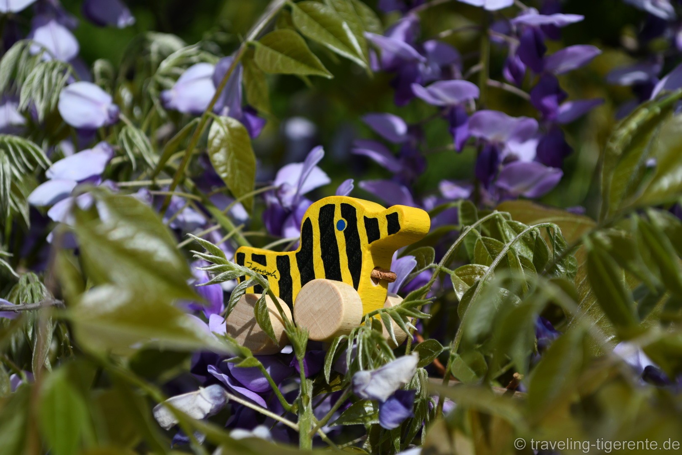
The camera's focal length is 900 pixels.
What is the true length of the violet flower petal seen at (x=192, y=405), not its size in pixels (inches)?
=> 0.7in
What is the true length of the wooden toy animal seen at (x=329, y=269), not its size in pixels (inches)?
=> 2.4in
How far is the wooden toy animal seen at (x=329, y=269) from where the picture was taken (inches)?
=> 9.5in
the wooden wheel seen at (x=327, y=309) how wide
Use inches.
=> 0.7in
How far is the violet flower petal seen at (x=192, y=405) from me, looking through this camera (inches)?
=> 8.8in
